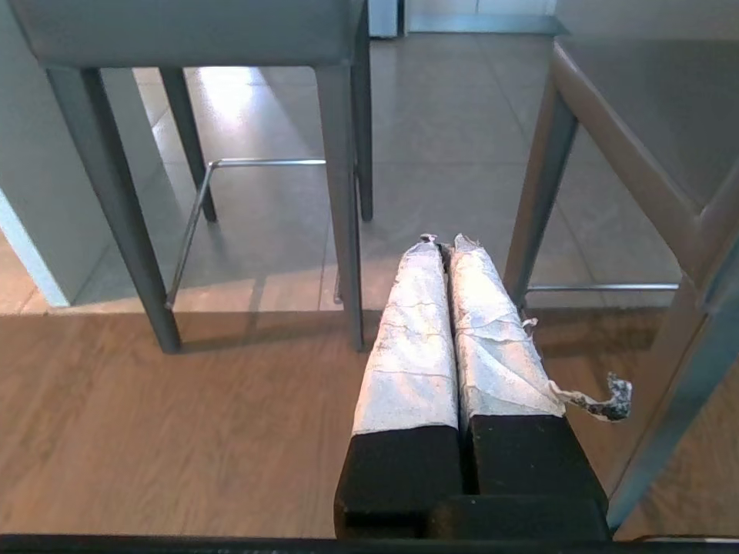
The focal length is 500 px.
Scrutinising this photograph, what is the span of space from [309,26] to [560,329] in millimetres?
728

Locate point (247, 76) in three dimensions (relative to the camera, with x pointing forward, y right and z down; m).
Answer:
(2.017, -0.482, -0.801)

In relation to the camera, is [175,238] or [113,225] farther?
[175,238]

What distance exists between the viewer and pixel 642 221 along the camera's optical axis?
123.5cm

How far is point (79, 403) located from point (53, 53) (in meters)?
0.582

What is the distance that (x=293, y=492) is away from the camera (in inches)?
30.22

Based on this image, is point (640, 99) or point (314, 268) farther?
point (314, 268)

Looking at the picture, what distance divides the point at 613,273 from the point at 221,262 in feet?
2.949

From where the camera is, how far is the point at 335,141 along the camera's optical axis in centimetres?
68.1

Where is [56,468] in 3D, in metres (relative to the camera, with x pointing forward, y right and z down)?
(0.805, -0.494, 0.304)

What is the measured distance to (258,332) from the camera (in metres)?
1.009

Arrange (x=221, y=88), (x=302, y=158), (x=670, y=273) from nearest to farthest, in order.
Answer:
(x=670, y=273) → (x=302, y=158) → (x=221, y=88)

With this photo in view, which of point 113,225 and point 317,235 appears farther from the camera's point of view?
point 317,235

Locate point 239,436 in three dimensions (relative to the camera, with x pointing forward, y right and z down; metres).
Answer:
(0.838, -0.215, 0.267)

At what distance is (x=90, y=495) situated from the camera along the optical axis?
30.42 inches

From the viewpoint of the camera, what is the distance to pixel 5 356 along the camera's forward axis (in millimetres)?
973

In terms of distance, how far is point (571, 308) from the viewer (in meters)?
1.026

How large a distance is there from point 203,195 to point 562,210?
0.894 meters

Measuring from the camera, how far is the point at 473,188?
4.510ft

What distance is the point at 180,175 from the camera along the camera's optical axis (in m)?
1.471

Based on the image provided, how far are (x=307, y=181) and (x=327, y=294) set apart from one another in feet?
1.525

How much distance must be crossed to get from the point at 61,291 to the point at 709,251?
1.119 m

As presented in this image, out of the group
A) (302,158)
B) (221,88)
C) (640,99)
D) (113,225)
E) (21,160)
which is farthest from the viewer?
(221,88)
